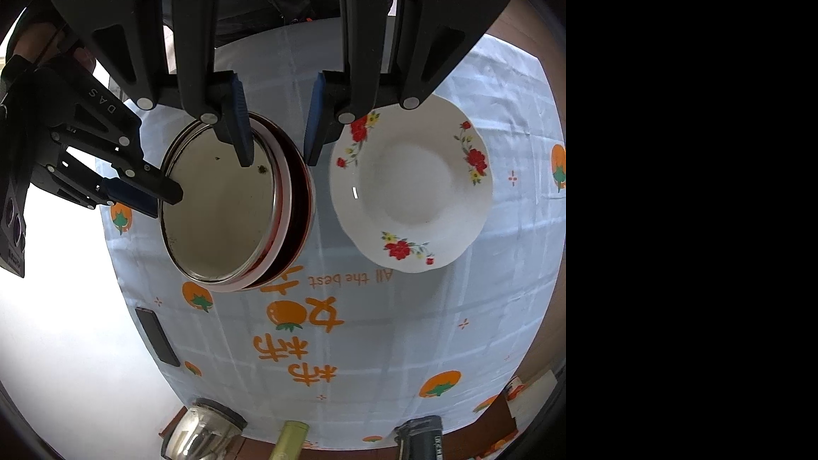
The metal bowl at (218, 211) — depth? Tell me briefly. Looks like 17.3 cm.
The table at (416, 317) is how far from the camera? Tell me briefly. Roughly 22.7 cm.
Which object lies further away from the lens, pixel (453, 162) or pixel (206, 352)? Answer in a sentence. Pixel (206, 352) lies farther out.
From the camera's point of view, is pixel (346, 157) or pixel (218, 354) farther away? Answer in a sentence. My answer is pixel (218, 354).
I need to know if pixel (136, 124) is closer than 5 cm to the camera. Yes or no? No
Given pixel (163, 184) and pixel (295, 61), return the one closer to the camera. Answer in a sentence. It's pixel (163, 184).
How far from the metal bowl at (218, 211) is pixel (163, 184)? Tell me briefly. Estimated: 5.0 cm.
